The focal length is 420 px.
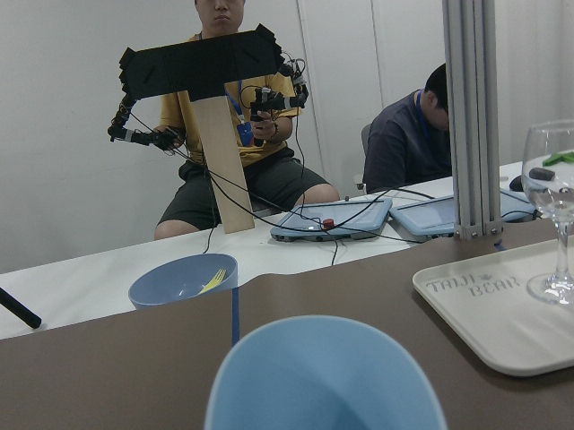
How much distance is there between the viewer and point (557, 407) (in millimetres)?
334

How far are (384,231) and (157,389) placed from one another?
2.296ft

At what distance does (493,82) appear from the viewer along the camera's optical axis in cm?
58.5

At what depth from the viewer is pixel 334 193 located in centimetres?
137.5

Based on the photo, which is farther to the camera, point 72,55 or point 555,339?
point 72,55

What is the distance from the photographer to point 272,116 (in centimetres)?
134.3

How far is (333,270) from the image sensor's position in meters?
0.641

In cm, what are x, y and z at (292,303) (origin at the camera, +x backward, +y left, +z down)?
(-57.3, -0.7, 11.8)

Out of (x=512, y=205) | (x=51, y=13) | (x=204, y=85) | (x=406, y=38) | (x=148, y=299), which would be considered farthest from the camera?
(x=406, y=38)

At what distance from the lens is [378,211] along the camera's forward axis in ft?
3.567

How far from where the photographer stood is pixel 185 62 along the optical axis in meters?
1.097

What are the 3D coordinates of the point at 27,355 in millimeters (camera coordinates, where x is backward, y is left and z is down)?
(-575, 360, 191)

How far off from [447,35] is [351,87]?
1946 mm

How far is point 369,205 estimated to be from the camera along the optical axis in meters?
1.147

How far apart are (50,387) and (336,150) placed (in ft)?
7.290

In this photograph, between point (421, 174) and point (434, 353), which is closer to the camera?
point (434, 353)

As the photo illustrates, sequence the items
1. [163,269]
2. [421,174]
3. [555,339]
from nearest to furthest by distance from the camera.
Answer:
[555,339] < [163,269] < [421,174]

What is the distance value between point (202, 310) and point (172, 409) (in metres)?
0.194

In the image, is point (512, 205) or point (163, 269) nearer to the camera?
point (163, 269)

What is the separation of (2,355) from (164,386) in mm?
299

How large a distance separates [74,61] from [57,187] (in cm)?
70.2

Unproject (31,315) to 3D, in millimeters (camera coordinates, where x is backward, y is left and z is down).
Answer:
(-869, 534, 206)

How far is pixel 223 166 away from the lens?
47.16 inches
